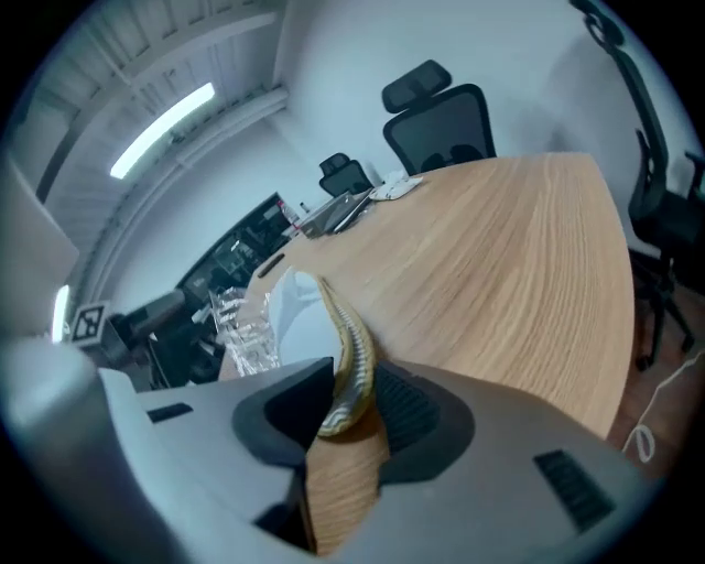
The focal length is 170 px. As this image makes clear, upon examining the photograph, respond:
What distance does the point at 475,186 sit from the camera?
24.4 centimetres

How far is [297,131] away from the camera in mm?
1960

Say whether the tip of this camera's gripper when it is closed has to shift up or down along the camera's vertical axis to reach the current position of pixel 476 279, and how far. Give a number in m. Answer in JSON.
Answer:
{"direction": "up", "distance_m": 0.054}

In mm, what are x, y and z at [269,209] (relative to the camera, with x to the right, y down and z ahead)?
(-1419, -1219, 2597)

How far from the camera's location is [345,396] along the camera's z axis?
102mm

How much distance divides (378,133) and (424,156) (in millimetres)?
1009

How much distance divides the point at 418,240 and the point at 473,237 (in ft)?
0.248

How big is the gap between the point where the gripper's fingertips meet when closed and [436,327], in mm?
77

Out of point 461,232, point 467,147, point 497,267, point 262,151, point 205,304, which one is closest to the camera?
point 497,267

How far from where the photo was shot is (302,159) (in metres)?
2.405

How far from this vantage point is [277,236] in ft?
9.223

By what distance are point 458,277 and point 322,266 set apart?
27.8 cm

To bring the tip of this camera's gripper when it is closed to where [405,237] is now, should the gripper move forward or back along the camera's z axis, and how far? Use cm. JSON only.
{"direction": "forward", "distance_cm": 14.4}

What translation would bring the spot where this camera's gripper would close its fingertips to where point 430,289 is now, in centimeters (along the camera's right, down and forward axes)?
(8.3, -4.4, 4.5)

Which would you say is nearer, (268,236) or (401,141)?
(401,141)

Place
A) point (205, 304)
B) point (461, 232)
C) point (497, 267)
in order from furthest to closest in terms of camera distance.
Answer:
1. point (205, 304)
2. point (461, 232)
3. point (497, 267)

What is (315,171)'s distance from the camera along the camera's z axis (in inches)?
95.77

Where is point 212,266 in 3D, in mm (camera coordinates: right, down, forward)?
(-2440, -249, 2425)

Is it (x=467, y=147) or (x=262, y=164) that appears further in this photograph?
(x=262, y=164)

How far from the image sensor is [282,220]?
277.1 cm

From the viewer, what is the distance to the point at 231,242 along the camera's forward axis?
8.129 feet

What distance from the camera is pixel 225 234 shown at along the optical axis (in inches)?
92.33

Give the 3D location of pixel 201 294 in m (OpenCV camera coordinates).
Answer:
(-2.745, 0.264, 2.438)

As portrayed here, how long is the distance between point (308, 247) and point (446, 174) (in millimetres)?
491

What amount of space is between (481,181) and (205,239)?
10.919 ft

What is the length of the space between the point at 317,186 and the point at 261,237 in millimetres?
1322

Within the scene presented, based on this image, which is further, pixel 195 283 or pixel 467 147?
pixel 195 283
